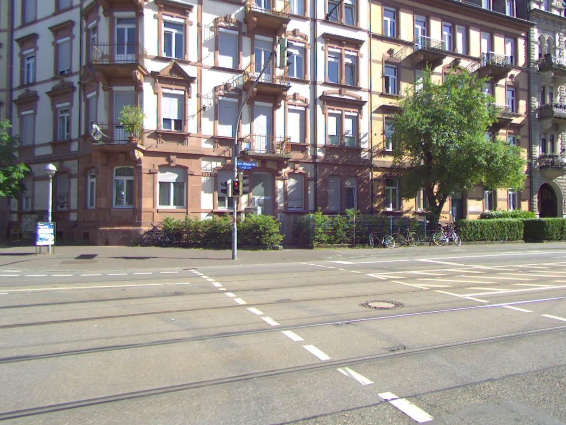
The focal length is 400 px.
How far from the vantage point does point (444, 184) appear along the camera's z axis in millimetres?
20728

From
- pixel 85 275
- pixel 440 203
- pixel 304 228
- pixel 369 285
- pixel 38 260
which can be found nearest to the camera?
pixel 369 285

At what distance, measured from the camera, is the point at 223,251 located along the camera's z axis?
16765mm

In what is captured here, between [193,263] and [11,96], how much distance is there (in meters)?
19.4

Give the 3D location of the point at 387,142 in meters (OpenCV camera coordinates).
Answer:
(6.76, -4.38, 25.95)

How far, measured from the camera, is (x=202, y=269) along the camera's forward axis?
12.0m

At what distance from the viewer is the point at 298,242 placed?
1974 cm

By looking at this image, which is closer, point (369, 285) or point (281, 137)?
point (369, 285)

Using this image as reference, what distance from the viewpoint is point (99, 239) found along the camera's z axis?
63.5 ft

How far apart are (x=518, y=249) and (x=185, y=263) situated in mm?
14661

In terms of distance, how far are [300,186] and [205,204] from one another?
18.7ft

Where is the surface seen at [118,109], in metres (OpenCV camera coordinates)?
(-8.14, -4.91, 19.65)

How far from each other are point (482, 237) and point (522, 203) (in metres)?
11.6

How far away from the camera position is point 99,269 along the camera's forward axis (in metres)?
12.4

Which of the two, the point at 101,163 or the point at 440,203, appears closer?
the point at 101,163

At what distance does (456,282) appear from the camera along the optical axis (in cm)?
927

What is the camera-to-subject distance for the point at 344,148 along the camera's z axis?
2423 cm

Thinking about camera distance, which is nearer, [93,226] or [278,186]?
[93,226]

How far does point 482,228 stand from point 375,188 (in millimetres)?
6465

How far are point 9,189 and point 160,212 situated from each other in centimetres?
744

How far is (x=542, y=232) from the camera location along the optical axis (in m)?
23.6

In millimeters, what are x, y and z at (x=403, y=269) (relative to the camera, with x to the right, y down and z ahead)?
(3397, 1542, 11364)

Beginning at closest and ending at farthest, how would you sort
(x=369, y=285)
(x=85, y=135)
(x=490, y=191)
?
(x=369, y=285) → (x=85, y=135) → (x=490, y=191)
